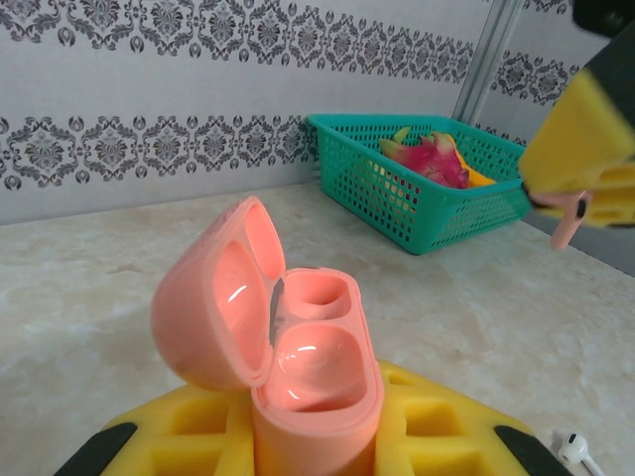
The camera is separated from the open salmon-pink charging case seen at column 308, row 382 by 7 centimeters.
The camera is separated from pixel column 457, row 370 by 33 centimeters.
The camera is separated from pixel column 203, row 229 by 44 centimeters.
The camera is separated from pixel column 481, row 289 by 44 centimeters.
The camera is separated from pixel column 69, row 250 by 37 centimeters.
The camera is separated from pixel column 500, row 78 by 71 centimeters.
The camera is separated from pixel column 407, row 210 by 45 centimeters.
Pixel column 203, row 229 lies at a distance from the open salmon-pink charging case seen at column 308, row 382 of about 39 centimeters.
